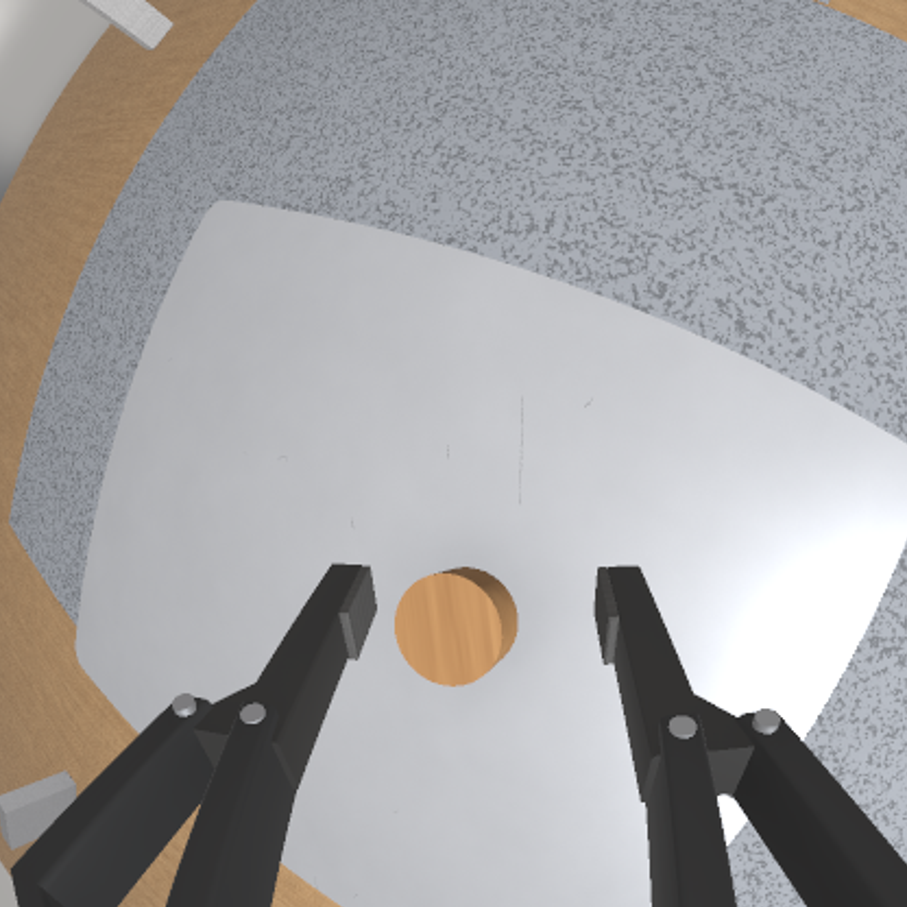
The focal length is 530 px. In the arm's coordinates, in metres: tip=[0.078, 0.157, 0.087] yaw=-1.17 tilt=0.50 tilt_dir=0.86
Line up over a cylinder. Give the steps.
Cylinder: at (456, 624)
Spot straight below the gripper: (552, 558)
Offset right in the image ≈ -0.033 m
Offset up in the image ≈ -0.025 m
Image right, in the arm's axes = (cos(yaw), sin(yaw)) = (cos(-1.17), sin(-1.17)) = (0.390, -0.921)
Image up, in the arm's axes = (-sin(yaw), cos(yaw)) = (0.921, 0.390)
Move = offset right · image right + offset up · image up = -0.033 · (0.390, -0.921) + (-0.025) · (0.921, 0.390) = (-0.036, 0.021) m
Target = tip + move = (0.078, 0.157) + (-0.036, 0.021) = (0.042, 0.178) m
Length of the move = √((-0.036)² + 0.021²) = 0.042 m
Already lined up (within 0.02 m)? 0.042 ≥ 0.02, so no
